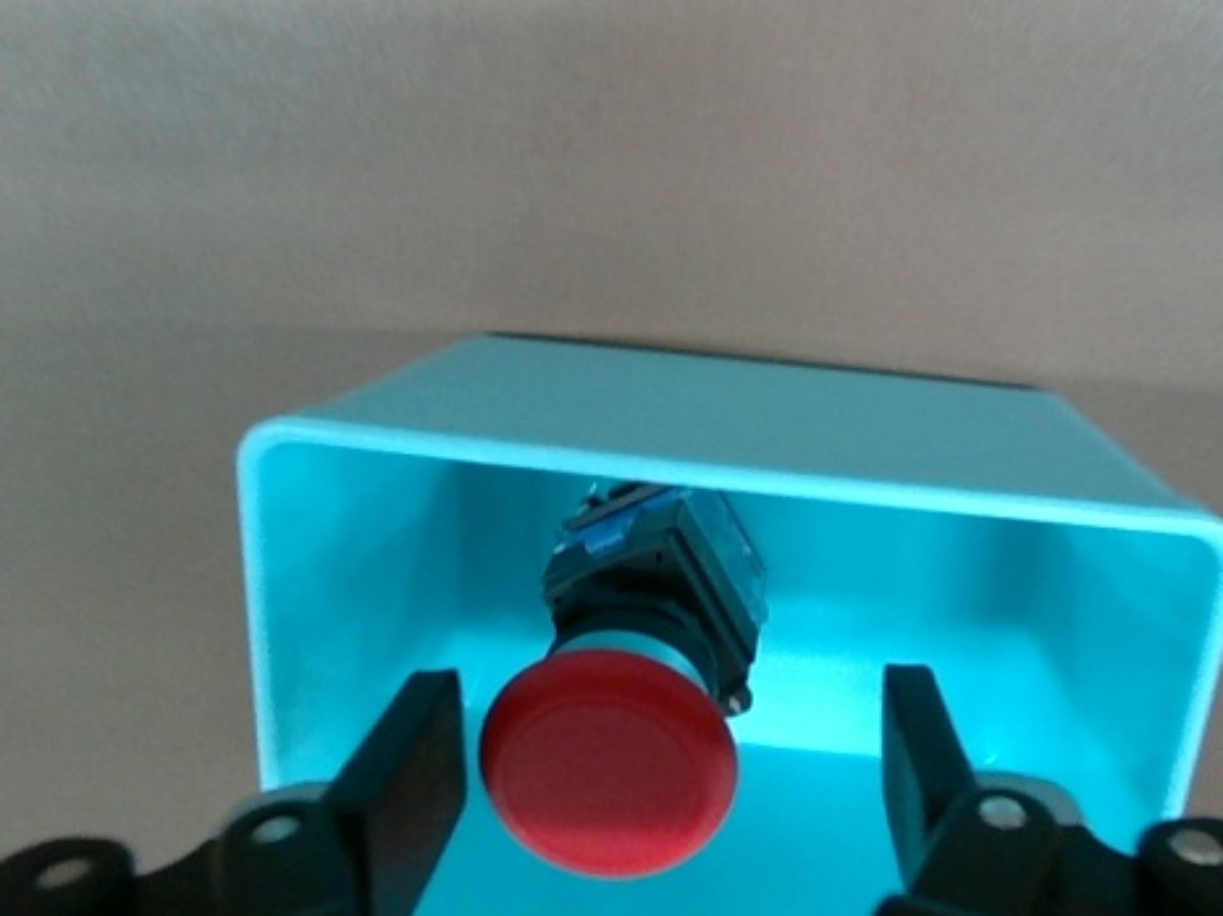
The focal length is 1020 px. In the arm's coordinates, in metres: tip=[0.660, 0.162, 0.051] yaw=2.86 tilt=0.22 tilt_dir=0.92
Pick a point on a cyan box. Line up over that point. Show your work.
Cyan box: pixel (1098, 476)
Where the gripper would land: (673, 713)
Offset right in the picture ≈ 0.066 m
Offset up in the picture ≈ 0.040 m
Picture right, in the arm's axes = (cos(yaw), sin(yaw)) = (cos(2.86), sin(2.86)) = (-0.961, 0.278)
Picture up, in the arm's axes = (-sin(yaw), cos(yaw)) = (-0.278, -0.961)
Move = offset right × picture right + offset up × picture up = 0.066 × (-0.961, 0.278) + 0.040 × (-0.278, -0.961) = (-0.075, -0.020) m
New position = tip + move = (0.660, 0.162) + (-0.075, -0.020) = (0.585, 0.142) m
Distance to move = √((-0.075)² + (-0.020)²) = 0.078 m
Lined up to begin with (within 0.02 m)? 0.078 ≥ 0.02, so no
